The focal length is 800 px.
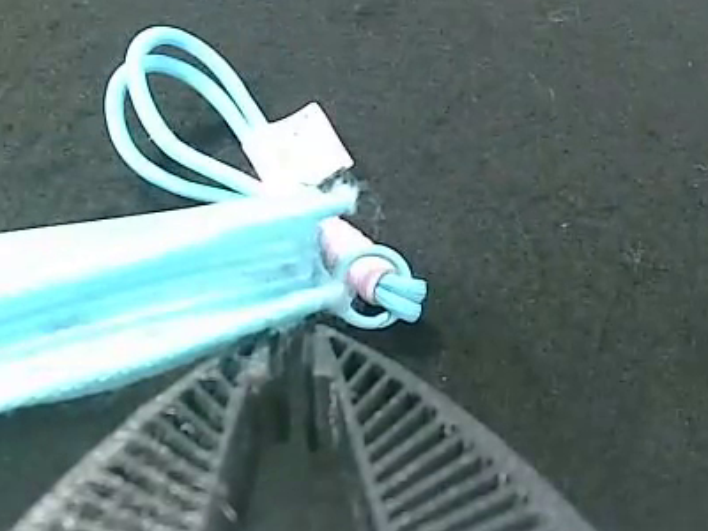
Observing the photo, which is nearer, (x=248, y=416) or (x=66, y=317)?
(x=248, y=416)

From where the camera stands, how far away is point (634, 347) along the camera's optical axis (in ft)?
0.75

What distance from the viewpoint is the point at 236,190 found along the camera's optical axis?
253 millimetres

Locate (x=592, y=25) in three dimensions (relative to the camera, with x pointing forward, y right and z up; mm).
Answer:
(311, 93, 93)

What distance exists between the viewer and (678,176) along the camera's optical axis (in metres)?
0.27

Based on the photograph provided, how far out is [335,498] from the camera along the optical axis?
20.4 centimetres

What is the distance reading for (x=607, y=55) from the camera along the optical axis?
0.30 metres

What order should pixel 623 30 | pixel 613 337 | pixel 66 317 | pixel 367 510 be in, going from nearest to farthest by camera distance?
pixel 367 510 < pixel 66 317 < pixel 613 337 < pixel 623 30

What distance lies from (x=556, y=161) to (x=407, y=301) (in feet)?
0.33

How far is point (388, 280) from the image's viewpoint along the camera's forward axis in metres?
0.19

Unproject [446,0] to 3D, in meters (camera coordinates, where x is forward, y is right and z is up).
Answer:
(0.321, 0.037, 0.106)

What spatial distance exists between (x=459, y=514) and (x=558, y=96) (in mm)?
220

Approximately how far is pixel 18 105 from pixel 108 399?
0.14m

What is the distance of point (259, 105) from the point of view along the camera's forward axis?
28.6cm

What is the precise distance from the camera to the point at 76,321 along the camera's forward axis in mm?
172

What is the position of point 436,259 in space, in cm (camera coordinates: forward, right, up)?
(24.7, 2.5, 0.2)

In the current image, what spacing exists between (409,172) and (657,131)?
0.291 feet

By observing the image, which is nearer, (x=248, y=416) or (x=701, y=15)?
(x=248, y=416)

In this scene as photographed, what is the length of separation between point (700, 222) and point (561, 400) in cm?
8.1

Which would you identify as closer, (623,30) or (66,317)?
(66,317)

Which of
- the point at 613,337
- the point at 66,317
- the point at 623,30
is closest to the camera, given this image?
the point at 66,317

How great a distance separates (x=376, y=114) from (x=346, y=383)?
174 millimetres

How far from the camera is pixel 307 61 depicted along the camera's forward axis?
0.984ft
